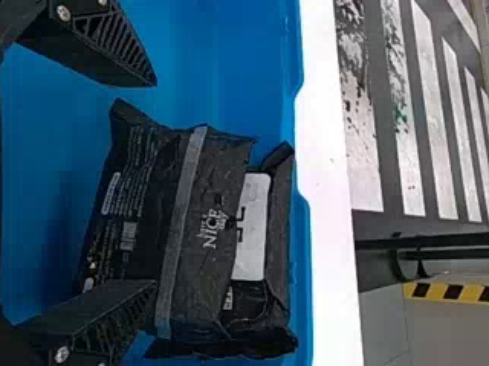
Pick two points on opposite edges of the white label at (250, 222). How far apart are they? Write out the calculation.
Physical size ≈ 6.3 cm
Edges: (247, 279), (254, 172)
Size in the image = sqrt((254 - 247)^2 + (279 - 172)^2) = 107 px
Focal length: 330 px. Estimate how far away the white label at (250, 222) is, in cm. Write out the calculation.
Distance = focal length * physical size / size in the image = 330 * 6.3 / 107 = 19.4 cm
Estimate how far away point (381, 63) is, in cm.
252.1
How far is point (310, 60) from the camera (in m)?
0.40
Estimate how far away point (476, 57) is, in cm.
549.6
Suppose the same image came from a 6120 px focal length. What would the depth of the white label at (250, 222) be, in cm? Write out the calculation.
Distance = focal length * physical size / size in the image = 6120 * 6.3 / 107 = 360.3 cm
